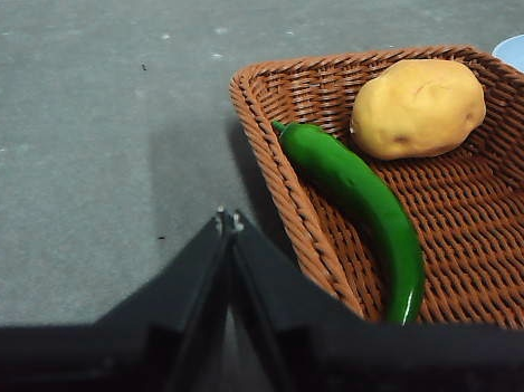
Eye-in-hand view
Query: To slide the green pepper at pixel 321,158 horizontally in the image until it touches the potato, which way does the green pepper at pixel 321,158 move, right or left?
Result: right
Query: If the potato were packed so it is in the same image column as the green pepper at pixel 321,158, would that mean pushing it right?
Result: no
Query: In normalised coordinates running from -1 at the left edge to +1 at the right edge, is the wicker basket at pixel 492,204's horizontal coordinate negative or positive?
Result: positive
Query: Compared with the left side of the image, does the right side show more or less of the wicker basket at pixel 492,204?
Result: more
